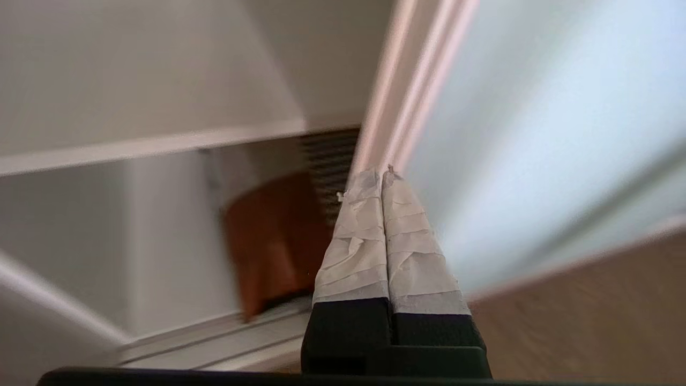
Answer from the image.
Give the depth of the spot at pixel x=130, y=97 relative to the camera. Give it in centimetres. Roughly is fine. about 28 cm
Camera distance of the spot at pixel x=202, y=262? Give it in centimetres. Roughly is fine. about 69 cm
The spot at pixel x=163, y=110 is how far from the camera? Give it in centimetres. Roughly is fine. about 28 cm
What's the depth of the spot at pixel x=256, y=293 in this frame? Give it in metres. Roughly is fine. about 0.60 m
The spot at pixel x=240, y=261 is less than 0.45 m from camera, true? no
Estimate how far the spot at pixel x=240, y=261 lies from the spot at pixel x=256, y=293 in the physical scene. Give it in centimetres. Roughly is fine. about 7 cm
